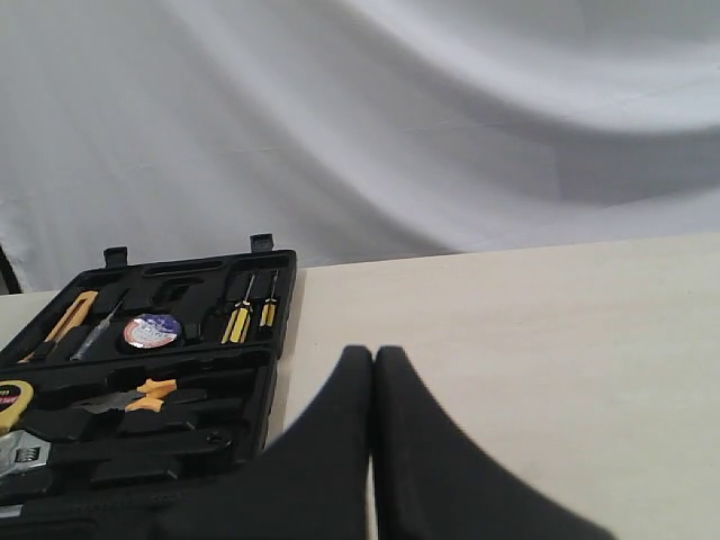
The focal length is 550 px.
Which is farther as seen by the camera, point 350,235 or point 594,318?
point 350,235

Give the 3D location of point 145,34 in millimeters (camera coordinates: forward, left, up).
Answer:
(1020, 389, 388)

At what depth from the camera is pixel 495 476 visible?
0.230 feet

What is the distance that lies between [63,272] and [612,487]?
119.7 cm

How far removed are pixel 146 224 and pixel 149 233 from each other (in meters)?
0.020

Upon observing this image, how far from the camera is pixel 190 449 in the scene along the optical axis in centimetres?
39.4

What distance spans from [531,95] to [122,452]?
850 millimetres

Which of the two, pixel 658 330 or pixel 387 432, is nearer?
pixel 387 432

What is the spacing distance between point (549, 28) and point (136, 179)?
83.2 cm

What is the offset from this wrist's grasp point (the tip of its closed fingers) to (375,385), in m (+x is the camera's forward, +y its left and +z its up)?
(-0.022, -0.001, 0.009)

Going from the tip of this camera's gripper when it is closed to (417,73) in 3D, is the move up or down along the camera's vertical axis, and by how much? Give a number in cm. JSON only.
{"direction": "up", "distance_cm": 34.3}

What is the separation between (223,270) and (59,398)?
234 millimetres

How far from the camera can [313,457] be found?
0.239ft

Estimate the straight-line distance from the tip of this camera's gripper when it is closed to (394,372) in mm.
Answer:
22

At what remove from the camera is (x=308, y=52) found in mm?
1012

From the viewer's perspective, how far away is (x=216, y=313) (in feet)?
1.932

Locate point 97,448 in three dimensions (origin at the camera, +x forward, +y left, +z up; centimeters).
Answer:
(40.0, 18.7, -14.4)

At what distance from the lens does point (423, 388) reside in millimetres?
95

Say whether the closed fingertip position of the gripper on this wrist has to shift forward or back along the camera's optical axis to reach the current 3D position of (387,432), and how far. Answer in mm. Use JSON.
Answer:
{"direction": "back", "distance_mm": 34}

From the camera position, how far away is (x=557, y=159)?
1.011 metres

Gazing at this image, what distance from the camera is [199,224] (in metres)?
1.163

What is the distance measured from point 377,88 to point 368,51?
2.59 inches

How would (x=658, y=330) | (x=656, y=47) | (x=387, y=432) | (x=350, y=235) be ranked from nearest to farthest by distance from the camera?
(x=387, y=432) → (x=658, y=330) → (x=656, y=47) → (x=350, y=235)

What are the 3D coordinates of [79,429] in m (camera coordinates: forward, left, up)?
(0.427, 0.213, -0.139)

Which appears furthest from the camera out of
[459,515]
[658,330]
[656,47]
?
[656,47]

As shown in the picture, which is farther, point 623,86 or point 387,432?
point 623,86

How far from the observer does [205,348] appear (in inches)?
20.39
